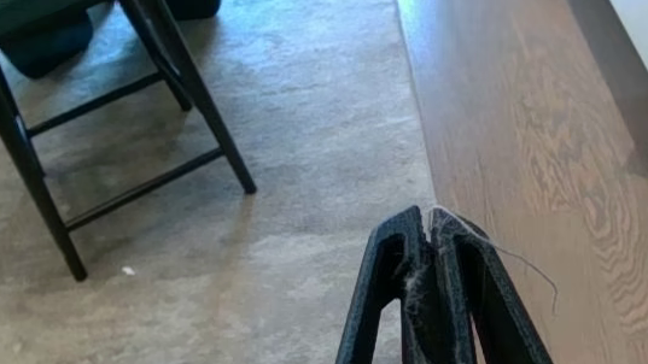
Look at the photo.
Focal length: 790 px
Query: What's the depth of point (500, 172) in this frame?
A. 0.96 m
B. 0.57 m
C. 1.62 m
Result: C.
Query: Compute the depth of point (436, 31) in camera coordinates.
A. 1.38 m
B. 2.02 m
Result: B.
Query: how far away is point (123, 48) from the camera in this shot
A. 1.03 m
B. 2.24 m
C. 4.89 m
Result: B.
